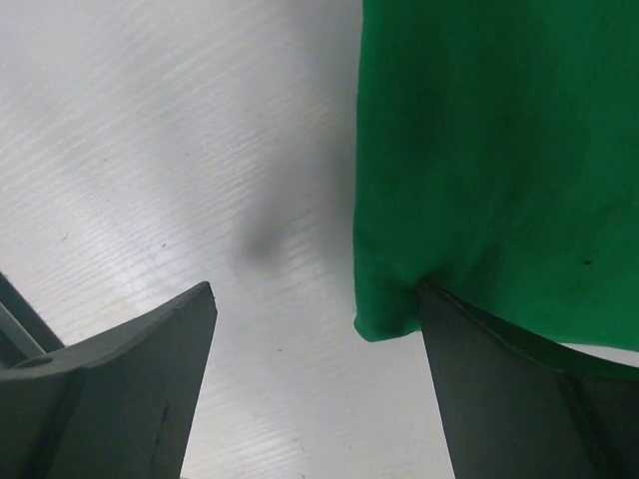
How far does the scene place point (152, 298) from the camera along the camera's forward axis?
17.5cm

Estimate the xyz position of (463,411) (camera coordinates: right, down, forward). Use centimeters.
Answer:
(3.9, 4.4, 10.3)

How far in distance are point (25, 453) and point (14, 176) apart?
0.143 metres

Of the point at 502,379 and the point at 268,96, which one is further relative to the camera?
the point at 268,96

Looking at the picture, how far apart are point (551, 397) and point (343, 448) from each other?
15.8 cm

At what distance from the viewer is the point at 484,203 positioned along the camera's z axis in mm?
130

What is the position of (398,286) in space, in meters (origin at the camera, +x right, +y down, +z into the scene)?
(0.030, 0.015, 0.145)

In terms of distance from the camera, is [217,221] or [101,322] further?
[101,322]

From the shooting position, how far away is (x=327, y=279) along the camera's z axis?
0.540 feet

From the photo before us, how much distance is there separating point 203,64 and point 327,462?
0.196 metres

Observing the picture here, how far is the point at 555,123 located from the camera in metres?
0.119

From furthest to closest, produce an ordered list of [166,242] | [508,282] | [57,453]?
[166,242] > [508,282] > [57,453]

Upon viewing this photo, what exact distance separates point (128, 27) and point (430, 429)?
215 millimetres

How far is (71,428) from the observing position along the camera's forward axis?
6.3 centimetres

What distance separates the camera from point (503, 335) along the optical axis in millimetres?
90

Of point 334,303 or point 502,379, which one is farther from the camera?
point 334,303

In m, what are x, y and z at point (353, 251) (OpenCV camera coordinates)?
(0.013, 0.002, 0.145)

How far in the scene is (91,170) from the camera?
0.154 meters

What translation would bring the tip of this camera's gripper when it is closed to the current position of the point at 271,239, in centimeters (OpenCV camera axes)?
(-1.8, -2.1, 1.0)

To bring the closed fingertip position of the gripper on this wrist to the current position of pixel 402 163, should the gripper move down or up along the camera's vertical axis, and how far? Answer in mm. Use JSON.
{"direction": "up", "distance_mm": 45}

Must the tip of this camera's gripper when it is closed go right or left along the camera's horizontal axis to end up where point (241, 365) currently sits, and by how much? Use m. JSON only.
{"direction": "left", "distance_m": 0.036}

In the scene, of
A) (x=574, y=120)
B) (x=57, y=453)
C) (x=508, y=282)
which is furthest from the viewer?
(x=508, y=282)

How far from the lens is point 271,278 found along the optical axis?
166 millimetres

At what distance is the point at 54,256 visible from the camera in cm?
17.1

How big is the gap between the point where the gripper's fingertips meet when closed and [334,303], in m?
0.023

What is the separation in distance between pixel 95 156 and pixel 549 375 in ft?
0.539

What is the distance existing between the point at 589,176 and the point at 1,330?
0.871 feet
